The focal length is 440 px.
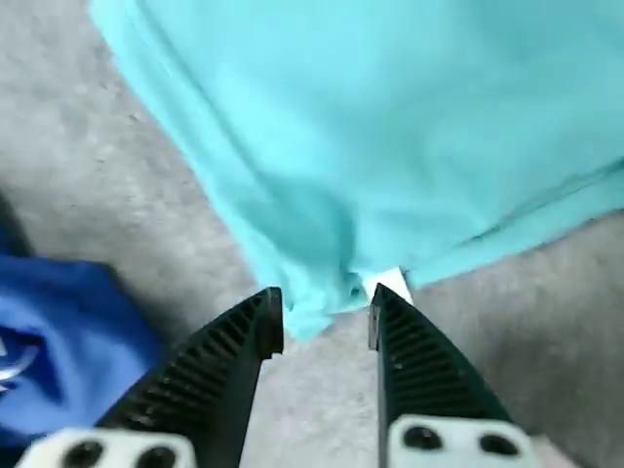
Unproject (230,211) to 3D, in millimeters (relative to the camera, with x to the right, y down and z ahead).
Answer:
(-29, -7, 183)

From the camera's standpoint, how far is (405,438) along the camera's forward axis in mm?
73

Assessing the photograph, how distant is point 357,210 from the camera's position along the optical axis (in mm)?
178

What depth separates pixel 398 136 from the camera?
0.169 m

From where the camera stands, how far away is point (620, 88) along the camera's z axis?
0.154 metres

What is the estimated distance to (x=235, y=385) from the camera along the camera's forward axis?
0.093m

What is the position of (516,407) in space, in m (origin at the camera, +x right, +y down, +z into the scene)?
(0.088, 0.073, 0.182)

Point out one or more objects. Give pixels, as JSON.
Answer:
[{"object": "small white tag", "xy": [389, 283]}]

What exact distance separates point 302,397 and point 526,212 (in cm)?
12.0

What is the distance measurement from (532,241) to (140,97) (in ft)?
0.531

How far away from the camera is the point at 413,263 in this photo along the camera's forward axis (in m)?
0.179

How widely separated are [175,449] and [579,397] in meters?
0.172

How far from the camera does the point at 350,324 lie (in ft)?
0.615

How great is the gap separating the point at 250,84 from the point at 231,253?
6.9cm

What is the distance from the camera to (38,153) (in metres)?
0.192
